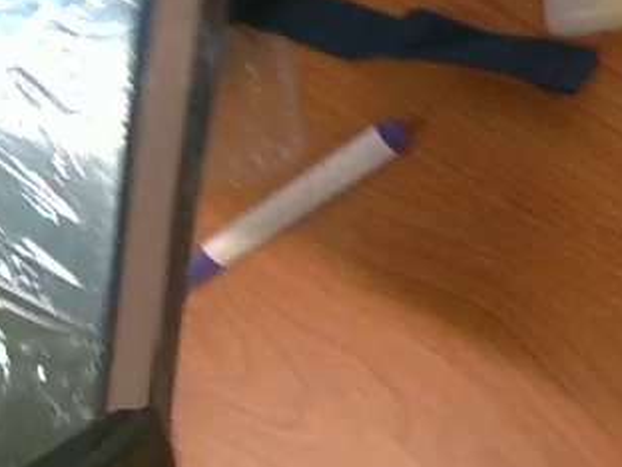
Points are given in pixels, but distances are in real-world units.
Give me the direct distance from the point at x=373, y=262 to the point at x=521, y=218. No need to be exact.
59 mm.
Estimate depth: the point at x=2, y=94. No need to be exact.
134 mm.
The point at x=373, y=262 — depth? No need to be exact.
292 mm.
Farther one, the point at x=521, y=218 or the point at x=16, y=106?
The point at x=521, y=218.
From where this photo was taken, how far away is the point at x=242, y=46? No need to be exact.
342 mm.
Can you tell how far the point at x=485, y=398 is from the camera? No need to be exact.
262 mm.
